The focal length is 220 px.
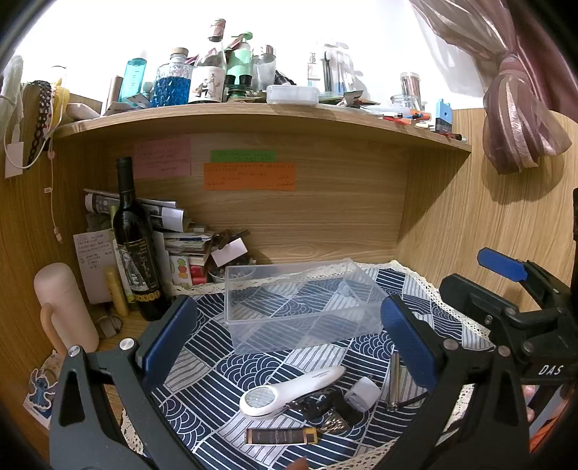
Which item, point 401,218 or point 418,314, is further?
point 401,218

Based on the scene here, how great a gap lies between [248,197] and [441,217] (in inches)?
17.82

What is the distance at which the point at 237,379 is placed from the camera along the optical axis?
9.84 inches

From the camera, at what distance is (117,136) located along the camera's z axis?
0.299 meters

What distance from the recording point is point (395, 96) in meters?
0.377

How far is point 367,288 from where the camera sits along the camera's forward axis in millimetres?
389

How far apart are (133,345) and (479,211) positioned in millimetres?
513

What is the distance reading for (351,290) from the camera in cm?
44.7

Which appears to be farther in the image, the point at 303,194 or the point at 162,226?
the point at 303,194

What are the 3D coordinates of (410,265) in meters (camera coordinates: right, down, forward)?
(0.334, 0.087, 0.543)

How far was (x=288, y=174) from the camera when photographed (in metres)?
0.491

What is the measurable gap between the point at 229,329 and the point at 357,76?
61.8cm

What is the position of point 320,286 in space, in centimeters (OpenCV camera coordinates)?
(7.0, 11.7, 48.5)

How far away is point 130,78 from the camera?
25.0cm

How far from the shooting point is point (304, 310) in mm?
410

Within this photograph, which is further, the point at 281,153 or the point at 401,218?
the point at 401,218

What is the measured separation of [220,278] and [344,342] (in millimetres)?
267
